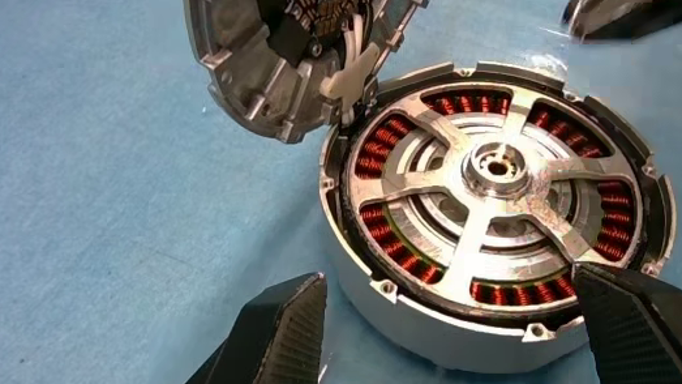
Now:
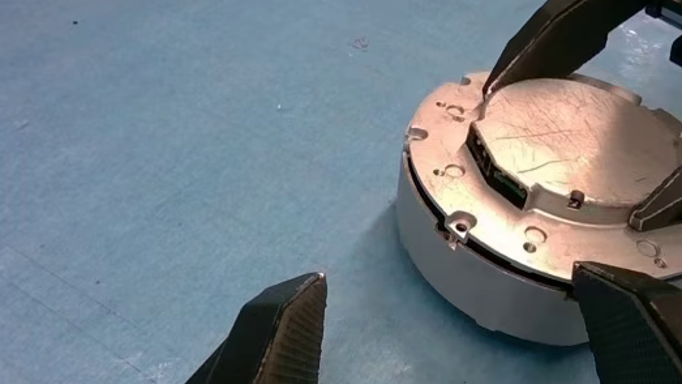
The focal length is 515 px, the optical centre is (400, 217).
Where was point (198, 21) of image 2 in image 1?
[96, 10]
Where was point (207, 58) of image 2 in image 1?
[114, 56]
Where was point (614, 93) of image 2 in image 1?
moved
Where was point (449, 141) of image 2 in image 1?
moved
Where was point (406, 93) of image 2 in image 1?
hidden
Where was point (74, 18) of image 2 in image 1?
out of view
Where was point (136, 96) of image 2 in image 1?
[34, 116]
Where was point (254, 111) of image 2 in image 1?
[177, 118]
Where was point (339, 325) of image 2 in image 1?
hidden
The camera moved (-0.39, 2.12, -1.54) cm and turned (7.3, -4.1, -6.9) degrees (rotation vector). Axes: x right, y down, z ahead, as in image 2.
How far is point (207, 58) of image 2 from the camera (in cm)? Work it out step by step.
Match in image 1: (114, 56)
Lens distortion: small
Without the rotation = (114, 56) rotated by (-7.3, 4.1, 6.9) degrees = (185, 101)
Parallax in y = 101 - 58 = 43 px
Pixels from centre = 101 - 217 = -116 px
Depth = (focal length × move down - pixels from centre × move ahead) / parallax = (515 × 2.12 - (-116) × (-1.54)) / 43 = (1091.8 - 178.64) / 43 = 913.16 / 43 = 21.2 cm
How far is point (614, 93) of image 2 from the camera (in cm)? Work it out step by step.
Match in image 1: it moved, so can't triangulate
Depth by eye ≈ 16.2 cm
